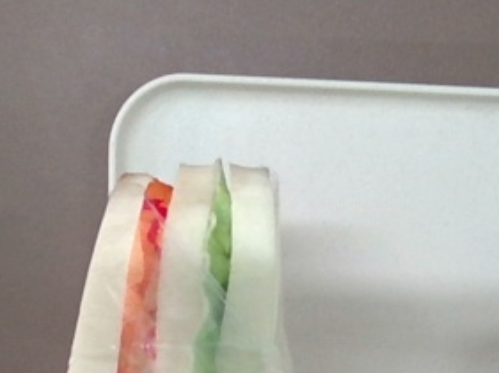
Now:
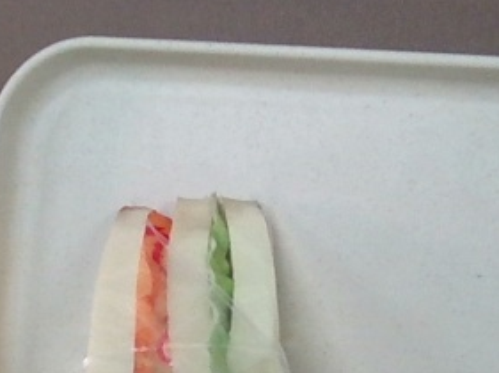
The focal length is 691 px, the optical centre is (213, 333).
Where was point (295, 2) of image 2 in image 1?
[320, 42]
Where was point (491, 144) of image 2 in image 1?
[451, 138]
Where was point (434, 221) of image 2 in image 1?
[417, 190]
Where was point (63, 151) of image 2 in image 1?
[159, 152]
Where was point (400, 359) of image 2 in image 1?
[398, 280]
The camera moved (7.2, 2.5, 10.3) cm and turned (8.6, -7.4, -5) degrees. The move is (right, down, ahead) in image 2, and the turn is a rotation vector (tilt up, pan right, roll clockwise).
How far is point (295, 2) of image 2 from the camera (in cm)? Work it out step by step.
Match in image 1: (320, 42)
Lens distortion: small
With the camera's turn undone = (320, 42) rotated by (-8.6, 7.4, 5) degrees = (426, 165)
Shift in y = 165 − 2 = 163 px
Pixels from centre = 165 − 333 = -168 px
Depth = (focal length × move down − pixels from centre × move ahead) ÷ shift = (691 × 2.5 − (-168) × 10.3) ÷ 163 = (1727.5 − (-1730.4)) ÷ 163 = 3457.9 ÷ 163 = 21.2 cm
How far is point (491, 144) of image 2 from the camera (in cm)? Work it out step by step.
Match in image 1: (451, 138)
Lens distortion: small
With the camera's turn undone = (451, 138) rotated by (-8.6, 7.4, 5) degrees = (560, 264)
Shift in y = 264 − 144 = 120 px
Pixels from centre = 264 − 333 = -69 px
Depth = (focal length × move down − pixels from centre × move ahead) ÷ shift = (691 × 2.5 − (-69) × 10.3) ÷ 120 = (1727.5 − (-710.7)) ÷ 120 = 2438.2 ÷ 120 = 20.3 cm
